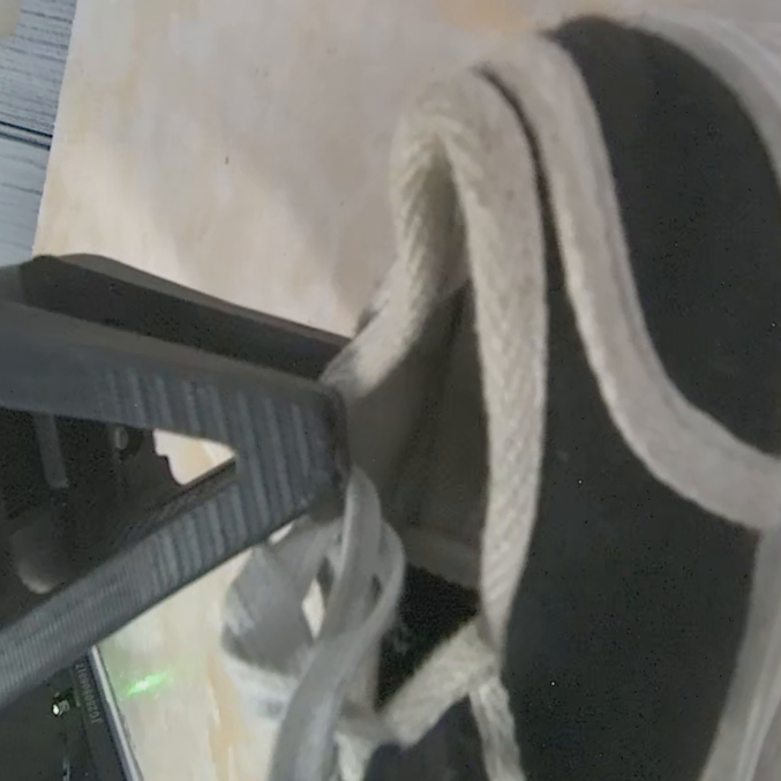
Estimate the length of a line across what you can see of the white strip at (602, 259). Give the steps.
Physical size ≈ 5.8 cm
Endpoints: (498, 58), (740, 522)
Size in the image = √((740 − 498)² + (522 − 58)²) = 523 px
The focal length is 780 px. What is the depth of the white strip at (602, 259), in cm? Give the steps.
Distance from the camera = focal length × physical size / size in the image = 780 × 5.8 / 523 = 8.7 cm
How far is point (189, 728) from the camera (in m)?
0.305
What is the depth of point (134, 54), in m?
0.354
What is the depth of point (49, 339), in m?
0.101
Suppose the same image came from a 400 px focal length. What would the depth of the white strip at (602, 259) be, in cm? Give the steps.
Distance from the camera = focal length × physical size / size in the image = 400 × 5.8 / 523 = 4.4 cm
